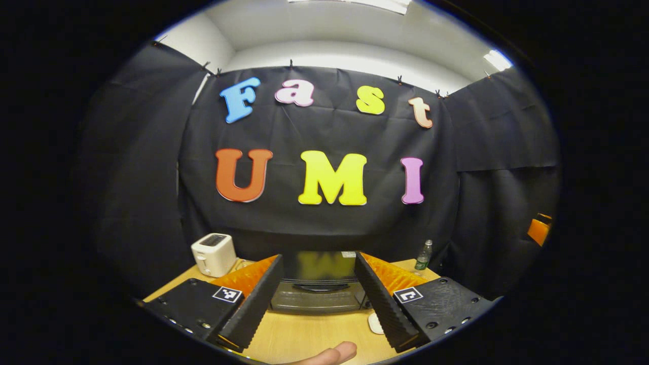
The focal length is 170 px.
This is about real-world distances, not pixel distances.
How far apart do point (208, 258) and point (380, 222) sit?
2.518ft

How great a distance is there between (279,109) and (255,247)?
2.621 feet

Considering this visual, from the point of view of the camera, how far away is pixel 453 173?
79.4 centimetres

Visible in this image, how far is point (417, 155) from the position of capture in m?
0.81

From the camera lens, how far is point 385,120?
848 millimetres

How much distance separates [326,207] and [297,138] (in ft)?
1.33

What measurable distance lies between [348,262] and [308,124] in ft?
2.38

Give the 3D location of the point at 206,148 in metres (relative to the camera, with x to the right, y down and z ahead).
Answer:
(-0.608, -0.223, 0.668)

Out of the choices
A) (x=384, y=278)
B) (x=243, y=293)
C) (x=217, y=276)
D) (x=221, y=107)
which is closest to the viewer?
(x=243, y=293)

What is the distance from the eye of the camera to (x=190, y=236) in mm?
637

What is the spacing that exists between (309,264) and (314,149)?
58.1 cm

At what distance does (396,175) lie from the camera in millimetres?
783

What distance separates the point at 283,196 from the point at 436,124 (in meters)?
1.12

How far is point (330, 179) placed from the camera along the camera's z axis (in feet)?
2.48

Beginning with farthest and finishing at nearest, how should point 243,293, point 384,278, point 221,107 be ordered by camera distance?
1. point 221,107
2. point 384,278
3. point 243,293

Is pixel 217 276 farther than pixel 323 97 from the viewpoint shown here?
No

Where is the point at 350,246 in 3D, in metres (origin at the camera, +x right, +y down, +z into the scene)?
(0.135, 0.335, 0.727)

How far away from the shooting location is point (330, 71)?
80.7cm

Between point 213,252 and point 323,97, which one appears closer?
point 213,252

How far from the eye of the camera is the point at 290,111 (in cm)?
76.0

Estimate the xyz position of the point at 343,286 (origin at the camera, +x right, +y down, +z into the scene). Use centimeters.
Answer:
(4.8, 27.1, 31.1)

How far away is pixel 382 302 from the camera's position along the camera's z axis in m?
0.07
